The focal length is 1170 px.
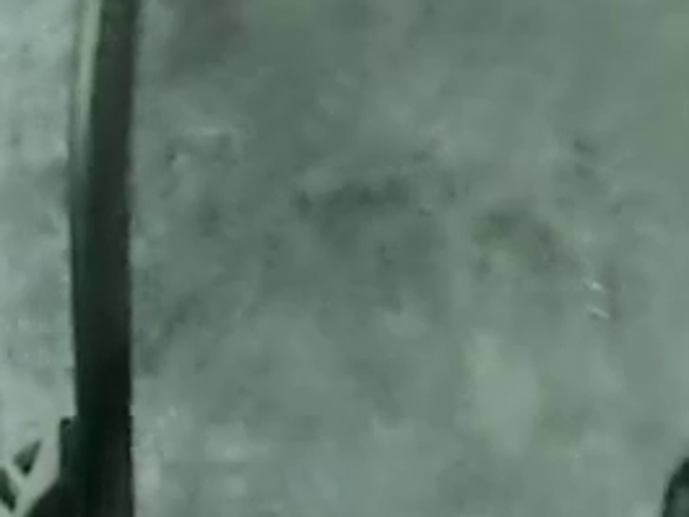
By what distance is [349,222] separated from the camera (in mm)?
134

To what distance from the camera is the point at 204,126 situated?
0.419ft

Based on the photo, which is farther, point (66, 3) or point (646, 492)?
point (646, 492)

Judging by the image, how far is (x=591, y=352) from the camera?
0.476ft

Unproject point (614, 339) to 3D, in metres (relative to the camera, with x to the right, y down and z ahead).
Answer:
(0.032, 0.010, 0.145)

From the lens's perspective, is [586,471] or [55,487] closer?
[55,487]

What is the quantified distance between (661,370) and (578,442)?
0.043 feet

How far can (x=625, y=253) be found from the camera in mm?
142

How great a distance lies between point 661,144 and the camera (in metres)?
0.139

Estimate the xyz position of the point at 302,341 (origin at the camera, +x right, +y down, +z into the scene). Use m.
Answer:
(-0.005, 0.010, 0.137)

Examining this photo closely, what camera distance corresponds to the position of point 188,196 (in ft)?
0.426

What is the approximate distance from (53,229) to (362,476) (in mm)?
48

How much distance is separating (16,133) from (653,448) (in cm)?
8.6

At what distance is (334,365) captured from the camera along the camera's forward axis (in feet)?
0.456

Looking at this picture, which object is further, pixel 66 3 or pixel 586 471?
pixel 586 471

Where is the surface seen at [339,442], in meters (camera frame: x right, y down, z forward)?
(-0.001, 0.022, 0.142)

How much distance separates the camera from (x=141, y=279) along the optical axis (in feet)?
0.431

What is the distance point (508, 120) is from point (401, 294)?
0.076 feet

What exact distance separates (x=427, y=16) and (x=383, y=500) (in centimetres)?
5.8

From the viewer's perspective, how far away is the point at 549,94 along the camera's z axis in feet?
0.441

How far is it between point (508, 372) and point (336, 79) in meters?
0.042
